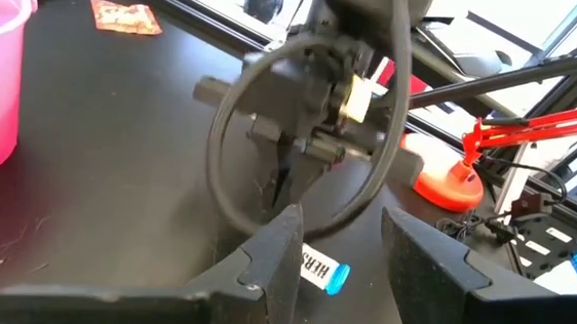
* **camera-to-bar at (324, 274) distance:** 26.9 cm
* **true distance the bar at (324, 274) to pixel (95, 235):** 17.5 cm
* **pixel (323, 202) distance from pixel (418, 250):** 29.0 cm
